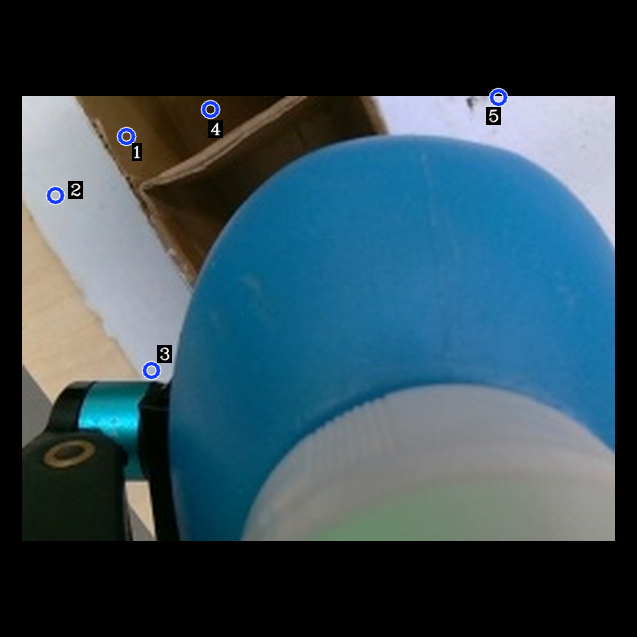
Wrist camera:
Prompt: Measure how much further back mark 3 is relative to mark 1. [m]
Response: 0.177 m

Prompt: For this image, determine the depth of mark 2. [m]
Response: 0.386 m

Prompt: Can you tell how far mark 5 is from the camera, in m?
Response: 0.362 m

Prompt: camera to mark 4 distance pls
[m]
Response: 0.366 m

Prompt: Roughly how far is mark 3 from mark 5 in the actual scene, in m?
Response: 0.318 m

